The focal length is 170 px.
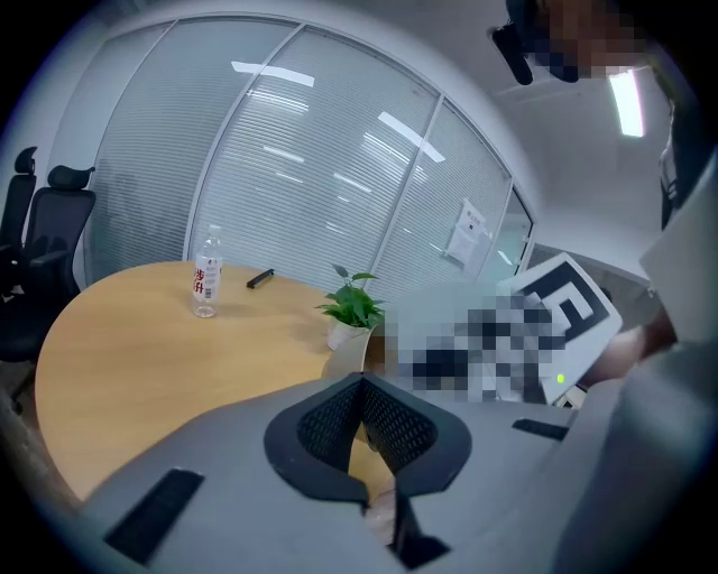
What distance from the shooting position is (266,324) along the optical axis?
43.4cm

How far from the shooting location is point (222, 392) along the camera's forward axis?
208 millimetres

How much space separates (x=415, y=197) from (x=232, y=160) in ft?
3.563

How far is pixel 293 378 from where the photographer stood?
1.009 ft

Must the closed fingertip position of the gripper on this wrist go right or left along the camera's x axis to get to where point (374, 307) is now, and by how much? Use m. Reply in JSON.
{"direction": "right", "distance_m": 0.030}

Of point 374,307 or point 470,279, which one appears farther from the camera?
point 470,279

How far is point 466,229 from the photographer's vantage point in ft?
3.824

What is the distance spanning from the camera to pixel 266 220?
78.7cm

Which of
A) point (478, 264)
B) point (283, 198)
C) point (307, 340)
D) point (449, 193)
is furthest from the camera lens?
point (478, 264)

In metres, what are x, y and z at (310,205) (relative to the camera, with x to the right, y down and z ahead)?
(-0.263, -0.445, 0.834)

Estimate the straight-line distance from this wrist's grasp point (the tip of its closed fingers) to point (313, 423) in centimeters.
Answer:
5.6

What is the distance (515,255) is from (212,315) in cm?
240.5

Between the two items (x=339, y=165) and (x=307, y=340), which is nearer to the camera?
(x=307, y=340)

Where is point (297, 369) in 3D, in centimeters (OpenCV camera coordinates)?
(-13.3, 17.6, 33.6)

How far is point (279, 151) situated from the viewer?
2.283 feet

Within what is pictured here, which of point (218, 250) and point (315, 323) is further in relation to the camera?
point (315, 323)

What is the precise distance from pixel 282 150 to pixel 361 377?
1.065m

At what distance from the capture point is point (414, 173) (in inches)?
36.94

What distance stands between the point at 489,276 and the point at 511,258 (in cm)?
42.8

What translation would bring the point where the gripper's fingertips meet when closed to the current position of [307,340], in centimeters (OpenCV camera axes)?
(-15.0, 8.9, 33.7)

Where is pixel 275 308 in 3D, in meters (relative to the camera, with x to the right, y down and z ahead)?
(-0.282, 0.068, 0.533)

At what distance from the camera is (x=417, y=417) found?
61 millimetres

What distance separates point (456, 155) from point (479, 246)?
2.489 feet

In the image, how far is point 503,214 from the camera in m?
1.244

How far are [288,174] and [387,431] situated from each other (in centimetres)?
103.0

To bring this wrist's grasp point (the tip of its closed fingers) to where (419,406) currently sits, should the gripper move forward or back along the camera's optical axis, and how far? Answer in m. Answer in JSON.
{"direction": "back", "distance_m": 0.045}

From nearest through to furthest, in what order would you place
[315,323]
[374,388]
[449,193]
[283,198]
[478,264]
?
[374,388]
[315,323]
[283,198]
[449,193]
[478,264]
